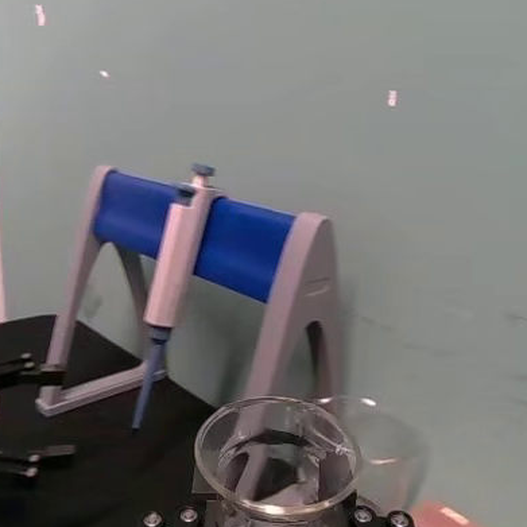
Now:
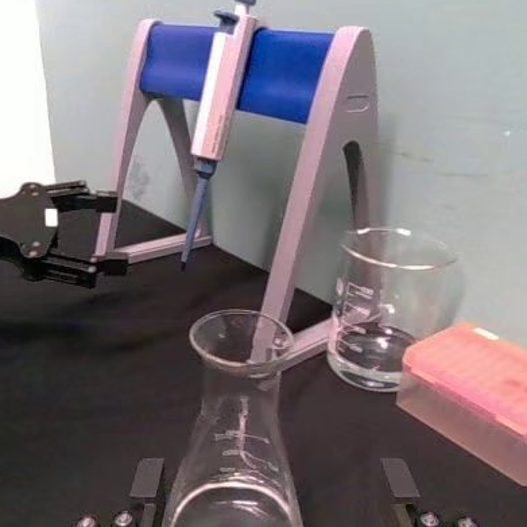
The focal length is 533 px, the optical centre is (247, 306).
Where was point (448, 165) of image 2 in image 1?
[409, 336]
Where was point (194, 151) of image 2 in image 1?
[149, 316]
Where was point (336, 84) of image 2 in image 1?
[296, 272]
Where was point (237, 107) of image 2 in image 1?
[194, 273]
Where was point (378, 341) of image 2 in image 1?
out of view
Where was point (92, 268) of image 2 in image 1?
[32, 470]
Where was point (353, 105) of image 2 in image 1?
[315, 288]
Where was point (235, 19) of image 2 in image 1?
[192, 192]
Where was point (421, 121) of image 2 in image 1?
[380, 291]
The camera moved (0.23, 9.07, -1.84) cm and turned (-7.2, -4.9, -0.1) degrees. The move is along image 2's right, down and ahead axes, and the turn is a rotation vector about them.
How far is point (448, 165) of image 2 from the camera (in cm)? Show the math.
Same point in image 1: (409, 336)
Lens distortion: small
With the camera's turn undone = (409, 336) rotated by (7.2, 4.9, 0.1) degrees = (460, 269)
Disparity in y = 269 - 165 = 104 px
Pixels from centre = 269 - 306 = -37 px
Depth = (focal length · move down - pixels from centre · move ahead) / disparity = (533 · 9.07 - (-37) · (-1.84)) / 104 = (4834.31 - 68.08) / 104 = 4766.23 / 104 = 45.8 cm
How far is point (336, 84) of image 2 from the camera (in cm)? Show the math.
Same point in image 1: (296, 272)
Lens distortion: small
With the camera's turn undone = (296, 272) rotated by (7.2, 4.9, 0.1) degrees = (344, 203)
Disparity in y = 203 - 84 = 119 px
Pixels from centre = 203 - 306 = -103 px
Depth = (focal length · move down - pixels from centre · move ahead) / disparity = (533 · 9.07 - (-103) · (-1.84)) / 119 = (4834.31 - 189.52) / 119 = 4644.79 / 119 = 39.0 cm
